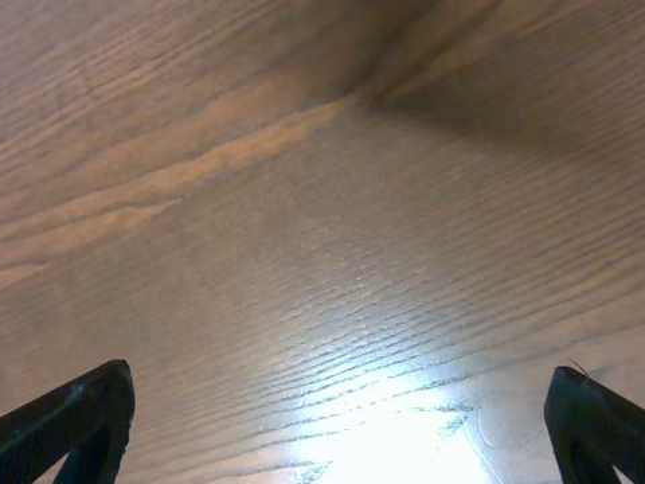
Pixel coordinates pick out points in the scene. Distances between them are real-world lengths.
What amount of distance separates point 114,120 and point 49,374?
17.6 centimetres

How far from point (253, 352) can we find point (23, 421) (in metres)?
0.204

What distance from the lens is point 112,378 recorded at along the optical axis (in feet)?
0.292

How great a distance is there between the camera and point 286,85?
25.5 centimetres

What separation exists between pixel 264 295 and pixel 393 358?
8.5 cm

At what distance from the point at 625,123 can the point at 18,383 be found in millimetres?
409

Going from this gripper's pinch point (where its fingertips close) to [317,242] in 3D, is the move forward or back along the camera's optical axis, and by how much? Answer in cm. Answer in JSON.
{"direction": "forward", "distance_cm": 16.1}

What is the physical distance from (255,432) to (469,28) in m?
0.265

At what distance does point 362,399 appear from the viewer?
25.5 centimetres

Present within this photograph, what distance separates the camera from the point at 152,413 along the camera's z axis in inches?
11.22

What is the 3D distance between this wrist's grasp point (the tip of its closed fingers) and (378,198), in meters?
0.166

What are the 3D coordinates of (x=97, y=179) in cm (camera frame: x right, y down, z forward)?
(-14.4, -4.0, 28.5)

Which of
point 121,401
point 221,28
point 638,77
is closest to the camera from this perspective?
point 121,401

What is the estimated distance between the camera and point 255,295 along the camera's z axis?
266 millimetres

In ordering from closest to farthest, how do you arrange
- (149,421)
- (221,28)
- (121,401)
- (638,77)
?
(121,401)
(638,77)
(221,28)
(149,421)

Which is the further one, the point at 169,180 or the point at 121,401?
the point at 169,180

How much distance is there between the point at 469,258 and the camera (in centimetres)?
23.8

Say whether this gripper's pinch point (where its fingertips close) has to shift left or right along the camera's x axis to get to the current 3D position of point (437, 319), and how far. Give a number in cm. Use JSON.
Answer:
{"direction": "right", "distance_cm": 6.1}

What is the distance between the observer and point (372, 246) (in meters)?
0.249

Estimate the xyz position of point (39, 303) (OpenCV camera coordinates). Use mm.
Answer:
(-190, 41, 299)

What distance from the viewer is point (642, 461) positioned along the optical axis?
65 millimetres

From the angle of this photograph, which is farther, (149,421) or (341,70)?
(149,421)

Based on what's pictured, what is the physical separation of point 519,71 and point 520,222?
81 mm

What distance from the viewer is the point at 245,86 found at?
0.855ft

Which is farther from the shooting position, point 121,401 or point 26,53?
point 26,53

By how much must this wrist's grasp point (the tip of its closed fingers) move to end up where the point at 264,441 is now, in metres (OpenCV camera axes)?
(-0.039, 0.088, 0.174)

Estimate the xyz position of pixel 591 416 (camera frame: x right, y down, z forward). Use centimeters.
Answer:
(5.0, 3.2, 7.8)
